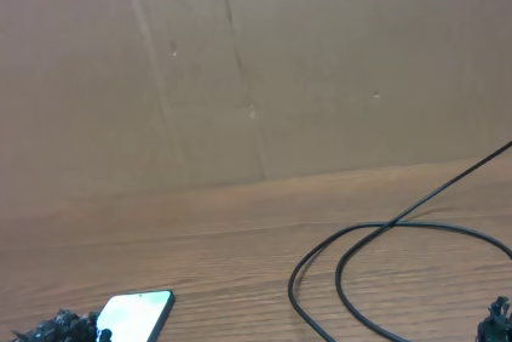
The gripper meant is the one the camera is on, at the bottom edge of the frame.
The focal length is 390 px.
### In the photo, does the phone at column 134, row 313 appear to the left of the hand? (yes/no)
Yes.

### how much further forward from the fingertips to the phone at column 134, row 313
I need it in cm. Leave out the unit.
23.6

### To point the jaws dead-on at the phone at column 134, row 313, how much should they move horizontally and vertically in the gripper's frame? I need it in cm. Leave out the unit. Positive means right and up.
(-15.7, -20.7)

